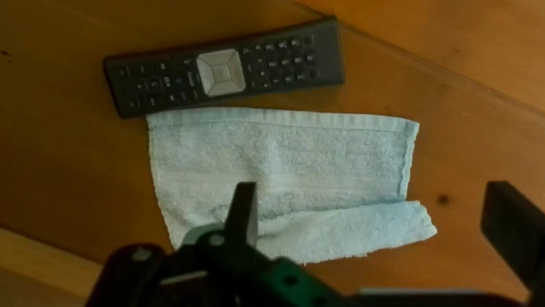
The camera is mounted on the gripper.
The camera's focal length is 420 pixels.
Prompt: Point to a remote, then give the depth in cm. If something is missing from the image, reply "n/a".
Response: [278, 62], 32.3 centimetres

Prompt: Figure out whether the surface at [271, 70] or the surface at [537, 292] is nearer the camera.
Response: The surface at [537, 292], I think.

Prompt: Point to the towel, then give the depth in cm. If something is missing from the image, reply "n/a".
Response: [296, 174], 38.4 centimetres

